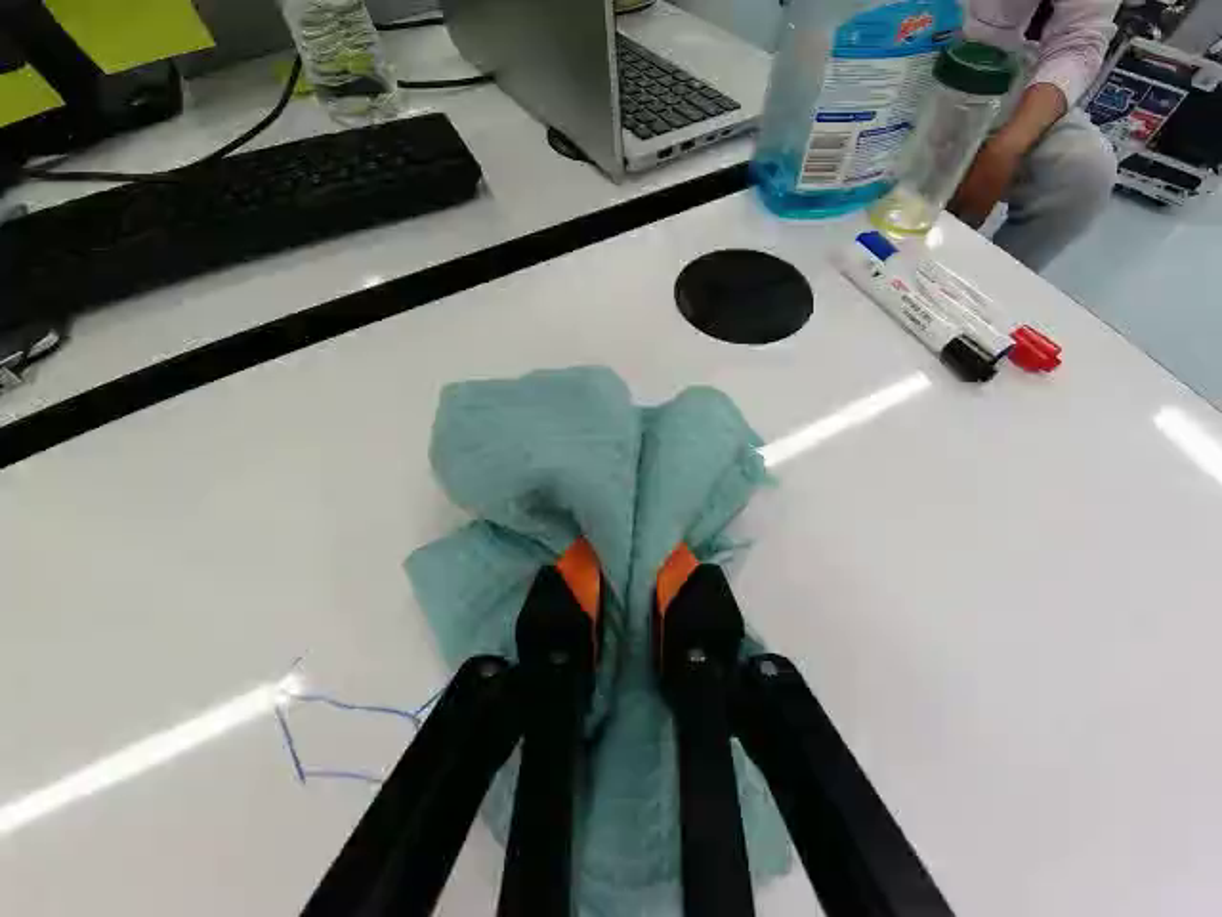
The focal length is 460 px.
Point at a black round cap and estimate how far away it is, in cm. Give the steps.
Location: (741, 295)
Opposite edges: (674, 297), (812, 297)
Size in the image = 812 - 674 = 138 px
Actual size ~ 9.0 cm
Distance = focal length * actual size / size in the image = 460 * 9.0 / 138 = 30.0 cm
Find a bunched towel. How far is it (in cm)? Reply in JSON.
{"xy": [606, 459], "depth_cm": 14.9}
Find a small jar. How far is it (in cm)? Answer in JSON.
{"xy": [948, 132], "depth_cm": 27.0}
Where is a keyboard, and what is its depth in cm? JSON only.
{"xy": [237, 216], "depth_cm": 29.1}
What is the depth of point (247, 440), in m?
0.249
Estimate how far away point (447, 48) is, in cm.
47.8
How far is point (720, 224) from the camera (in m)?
0.338
